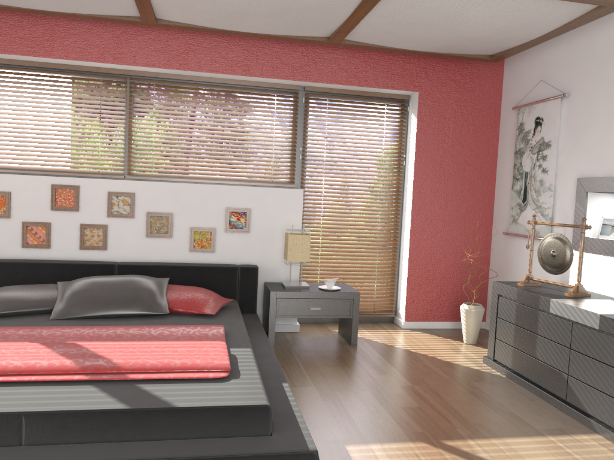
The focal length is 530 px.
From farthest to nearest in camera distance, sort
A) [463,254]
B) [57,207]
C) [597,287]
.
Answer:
1. [463,254]
2. [57,207]
3. [597,287]

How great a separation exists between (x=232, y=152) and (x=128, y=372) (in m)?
2.62

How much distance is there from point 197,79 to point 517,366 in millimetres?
3285

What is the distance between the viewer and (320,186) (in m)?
4.74

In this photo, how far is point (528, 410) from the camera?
301 cm

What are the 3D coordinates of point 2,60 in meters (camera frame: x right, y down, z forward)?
(-2.37, -1.32, 4.14)

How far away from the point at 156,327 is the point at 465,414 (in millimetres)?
1794

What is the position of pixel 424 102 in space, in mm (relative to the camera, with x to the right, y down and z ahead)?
(1029, -1119, 4669)

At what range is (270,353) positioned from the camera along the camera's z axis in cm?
322

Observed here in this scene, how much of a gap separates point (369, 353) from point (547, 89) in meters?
2.48

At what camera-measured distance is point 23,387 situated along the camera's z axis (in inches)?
85.8

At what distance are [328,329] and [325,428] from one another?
6.52ft

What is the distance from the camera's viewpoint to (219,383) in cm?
234

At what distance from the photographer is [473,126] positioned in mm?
4775

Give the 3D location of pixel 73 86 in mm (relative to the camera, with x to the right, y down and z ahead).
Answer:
(-1882, -1157, 4284)

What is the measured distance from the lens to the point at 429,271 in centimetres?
480

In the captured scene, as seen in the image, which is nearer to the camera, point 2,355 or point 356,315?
point 2,355

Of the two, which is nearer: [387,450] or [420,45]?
[387,450]

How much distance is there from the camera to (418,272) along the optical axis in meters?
4.78

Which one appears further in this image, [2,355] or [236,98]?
[236,98]

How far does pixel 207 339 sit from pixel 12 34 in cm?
287

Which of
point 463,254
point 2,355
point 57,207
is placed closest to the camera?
point 2,355

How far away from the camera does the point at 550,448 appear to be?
2.55 m
